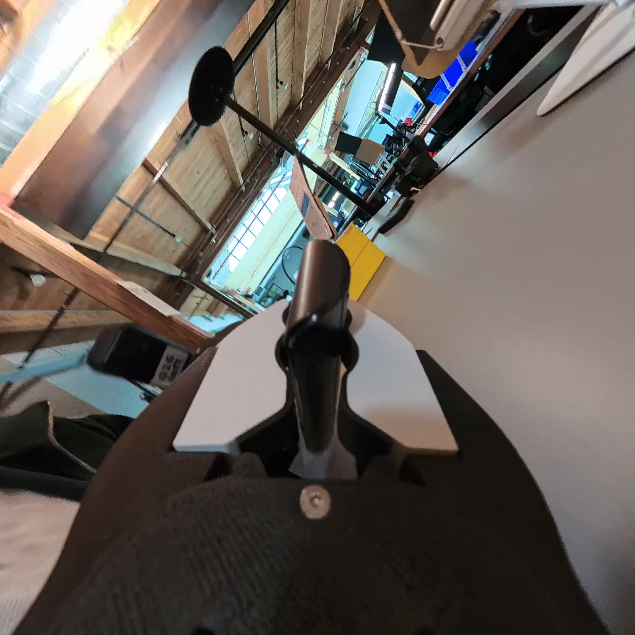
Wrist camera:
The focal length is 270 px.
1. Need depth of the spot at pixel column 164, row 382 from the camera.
26 cm.
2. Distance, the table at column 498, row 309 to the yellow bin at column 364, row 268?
39 cm.
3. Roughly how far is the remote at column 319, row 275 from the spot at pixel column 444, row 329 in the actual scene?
17 cm.
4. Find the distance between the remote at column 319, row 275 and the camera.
9 cm.
